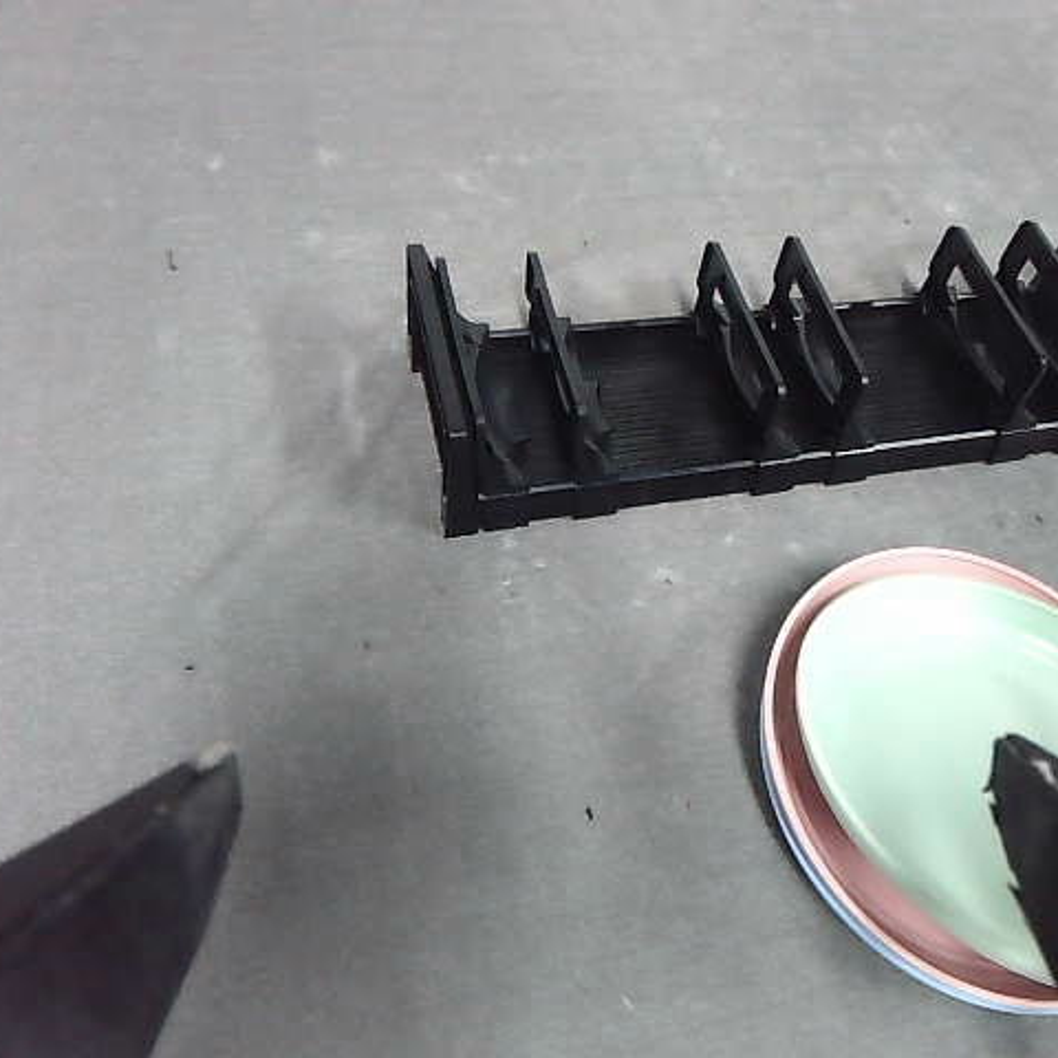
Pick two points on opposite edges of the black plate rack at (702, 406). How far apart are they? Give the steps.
True size ≈ 13.4 cm
Opposite edges: (793, 237), (826, 481)
Size in the image = √((826 - 793)² + (481 - 237)²) = 246 px
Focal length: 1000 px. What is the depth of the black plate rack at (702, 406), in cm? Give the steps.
Distance = focal length · true size / size in the image = 1000 · 13.4 / 246 = 54.5 cm
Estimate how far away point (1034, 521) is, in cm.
55.1
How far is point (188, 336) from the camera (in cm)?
52.6
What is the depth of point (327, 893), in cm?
38.8
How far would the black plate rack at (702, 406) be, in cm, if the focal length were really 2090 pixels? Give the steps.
Distance = focal length · true size / size in the image = 2090 · 13.4 / 246 = 113.8 cm
